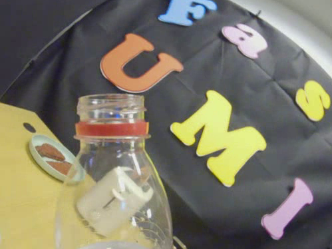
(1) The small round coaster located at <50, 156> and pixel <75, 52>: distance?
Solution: ~66.7 centimeters
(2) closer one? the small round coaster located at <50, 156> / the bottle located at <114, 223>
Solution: The bottle
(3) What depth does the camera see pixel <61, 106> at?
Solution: ~91.3 centimeters
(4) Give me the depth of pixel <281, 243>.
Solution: ~73.6 centimeters
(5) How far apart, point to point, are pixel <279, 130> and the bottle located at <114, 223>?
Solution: ~99.9 centimeters
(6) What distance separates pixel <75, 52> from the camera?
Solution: ~98.6 centimeters
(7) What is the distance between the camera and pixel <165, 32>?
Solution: ~106.7 centimeters
